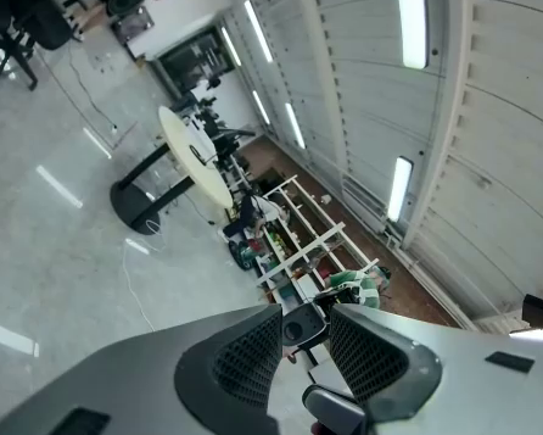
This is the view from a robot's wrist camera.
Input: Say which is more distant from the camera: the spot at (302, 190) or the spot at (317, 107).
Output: The spot at (302, 190).
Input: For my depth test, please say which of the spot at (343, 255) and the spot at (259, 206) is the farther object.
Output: The spot at (343, 255).
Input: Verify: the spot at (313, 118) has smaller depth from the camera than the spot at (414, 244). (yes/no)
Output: No.
